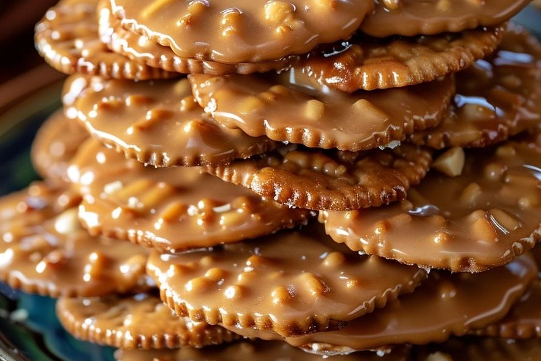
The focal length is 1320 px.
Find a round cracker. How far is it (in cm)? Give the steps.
Position in the image: (427, 312)
Edge pixels: (236, 332), (535, 276)
Size in the image = √((535 − 236)² + (332 − 276)²) = 304 px
Real size ≈ 5.1 cm
Distance = focal length × real size / size in the image = 1320 × 5.1 / 304 = 22.1 cm
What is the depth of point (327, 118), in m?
0.21
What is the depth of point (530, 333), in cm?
23.0
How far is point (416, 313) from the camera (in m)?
0.22
